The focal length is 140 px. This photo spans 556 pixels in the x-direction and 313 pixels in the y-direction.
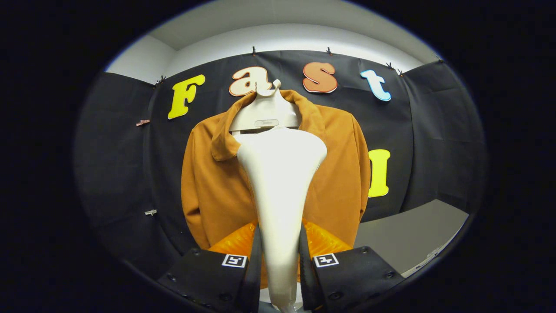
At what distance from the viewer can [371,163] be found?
719mm

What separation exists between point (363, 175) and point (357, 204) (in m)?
0.07

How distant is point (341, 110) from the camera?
0.28 meters

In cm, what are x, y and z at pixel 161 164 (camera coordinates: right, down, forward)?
(-73.5, 1.5, 64.3)

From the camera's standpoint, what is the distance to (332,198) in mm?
253

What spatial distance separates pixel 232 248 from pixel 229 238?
0.046 feet

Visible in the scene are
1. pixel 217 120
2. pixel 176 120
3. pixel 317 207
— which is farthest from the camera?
pixel 176 120

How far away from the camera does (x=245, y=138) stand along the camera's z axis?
0.27 m

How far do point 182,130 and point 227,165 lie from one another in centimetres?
62.3

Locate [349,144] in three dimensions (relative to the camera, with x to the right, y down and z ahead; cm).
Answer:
(13.8, -4.1, 26.2)

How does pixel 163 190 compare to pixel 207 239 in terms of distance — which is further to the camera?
pixel 163 190

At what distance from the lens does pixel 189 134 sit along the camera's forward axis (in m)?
0.64

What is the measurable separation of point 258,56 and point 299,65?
265mm

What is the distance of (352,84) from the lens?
66.5 centimetres

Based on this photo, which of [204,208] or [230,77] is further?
[230,77]

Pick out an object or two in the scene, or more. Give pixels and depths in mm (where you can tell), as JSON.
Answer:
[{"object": "pale plastic hanger", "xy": [266, 115]}, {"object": "rust-orange soft cloth jacket", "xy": [213, 182], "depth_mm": 264}, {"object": "white smooth plastic garment steamer", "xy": [280, 174]}]

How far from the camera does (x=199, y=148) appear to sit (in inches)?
10.77

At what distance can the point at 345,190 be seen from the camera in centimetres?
25.3
